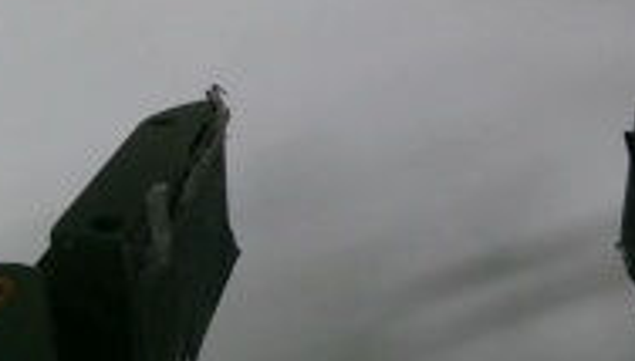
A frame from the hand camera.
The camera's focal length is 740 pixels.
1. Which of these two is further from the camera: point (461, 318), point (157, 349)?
point (461, 318)
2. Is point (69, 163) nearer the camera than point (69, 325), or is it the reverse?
point (69, 325)
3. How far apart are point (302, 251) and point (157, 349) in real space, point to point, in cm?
7.1 cm
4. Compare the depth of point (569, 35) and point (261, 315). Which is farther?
point (569, 35)
